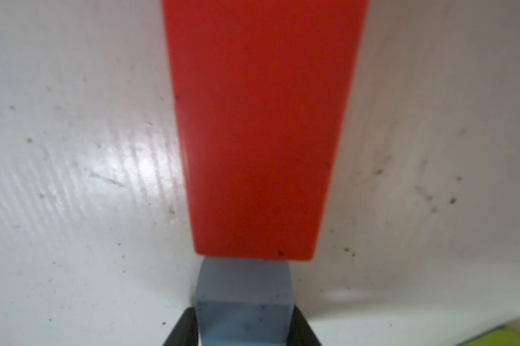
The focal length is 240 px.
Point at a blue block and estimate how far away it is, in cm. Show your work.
Position in the image: (245, 301)
Endpoints: (198, 324), (288, 330)
Size in the image = sqrt((288 - 198)^2 + (330 - 324)^2) = 90 px
Physical size ≈ 2.9 cm
Depth = focal length * physical size / size in the image = 240 * 2.9 / 90 = 7.7 cm
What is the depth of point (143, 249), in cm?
8.2
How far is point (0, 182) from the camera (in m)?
0.070
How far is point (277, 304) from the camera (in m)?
0.074
